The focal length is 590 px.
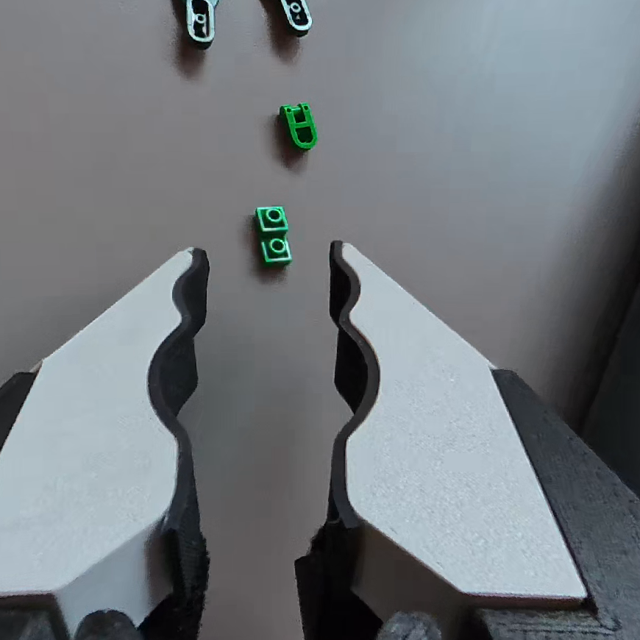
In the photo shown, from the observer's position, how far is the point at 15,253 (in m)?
0.14

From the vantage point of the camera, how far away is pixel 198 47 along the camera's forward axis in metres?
0.17

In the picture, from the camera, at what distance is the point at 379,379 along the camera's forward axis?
0.09 metres

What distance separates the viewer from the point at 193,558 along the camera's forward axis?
150 millimetres

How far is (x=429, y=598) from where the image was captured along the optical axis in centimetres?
6.7

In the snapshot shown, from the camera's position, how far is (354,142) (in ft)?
0.60

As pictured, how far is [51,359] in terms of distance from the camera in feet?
0.31

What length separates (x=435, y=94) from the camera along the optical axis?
196mm

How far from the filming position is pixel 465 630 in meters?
0.07

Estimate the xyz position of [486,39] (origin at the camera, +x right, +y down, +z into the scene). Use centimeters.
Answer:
(5.6, -9.7, 20.7)
